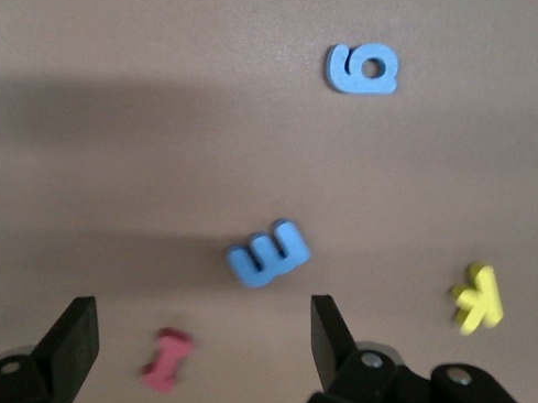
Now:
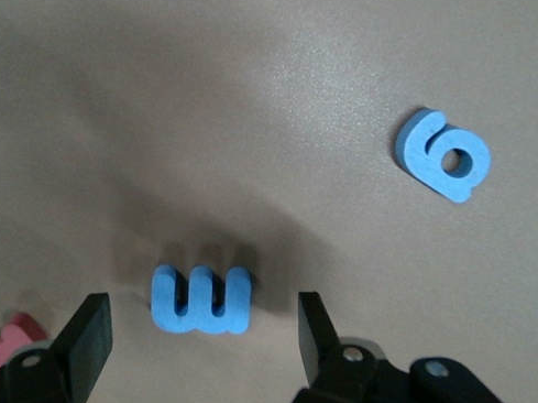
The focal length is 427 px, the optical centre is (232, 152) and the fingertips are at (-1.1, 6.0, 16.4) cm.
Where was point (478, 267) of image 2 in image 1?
[429, 135]
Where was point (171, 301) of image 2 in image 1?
[248, 266]
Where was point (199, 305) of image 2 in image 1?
[270, 258]
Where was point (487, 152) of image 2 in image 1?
[389, 49]
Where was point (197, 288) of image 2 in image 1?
[260, 248]
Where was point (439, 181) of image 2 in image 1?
[370, 86]
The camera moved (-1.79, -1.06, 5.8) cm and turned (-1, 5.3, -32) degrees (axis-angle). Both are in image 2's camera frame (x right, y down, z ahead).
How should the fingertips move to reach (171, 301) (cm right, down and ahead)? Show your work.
Same point in image 1: (248, 266)
Lens distortion: small
Corrected for the turn = (248, 266) rotated by (1, -5.3, 32) degrees = (149, 240)
Parallax in y = 240 - 301 = -61 px
Pixels from centre = 240 - 152 = 88 px
Depth = (focal length × move down - pixels from centre × move ahead) / parallax = (427 × (-1.06) - 88 × 5.8) / (-61) = (-452.62 - 510.4) / (-61) = -963.02 / (-61) = 15.8 cm
Right of the camera = (x - centre x) × depth / focal length = (171 - 232) × 15.8 / 427 = -2.3 cm
Down from the camera = (y - centre y) × depth / focal length = (301 - 152) × 15.8 / 427 = 5.5 cm
From the fingertips = (right, down, depth) - fingertips = (-2.3, 5.5, 15.8) - (-1.1, 6.0, 16.4) = (-1.2, -0.5, -0.6) cm
Between the fingers? yes
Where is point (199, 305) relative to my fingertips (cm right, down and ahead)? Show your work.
Same point in image 1: (270, 258)
Lens distortion: small
Corrected for the turn = (270, 258) rotated by (1, -5.3, 32) degrees = (173, 244)
Parallax in y = 244 - 305 = -61 px
Pixels from centre = 244 - 152 = 92 px
Depth = (focal length × move down - pixels from centre × move ahead) / parallax = (427 × (-1.06) - 92 × 5.8) / (-61) = (-452.62 - 533.6) / (-61) = -986.22 / (-61) = 16.2 cm
Right of the camera = (x - centre x) × depth / focal length = (199 - 232) × 16.2 / 427 = -1.3 cm
Down from the camera = (y - centre y) × depth / focal length = (305 - 152) × 16.2 / 427 = 5.8 cm
From the fingertips = (right, down, depth) - fingertips = (-1.3, 5.8, 16.2) - (-1.1, 6.0, 16.4) = (-0.2, -0.2, -0.2) cm
Between the fingers? yes
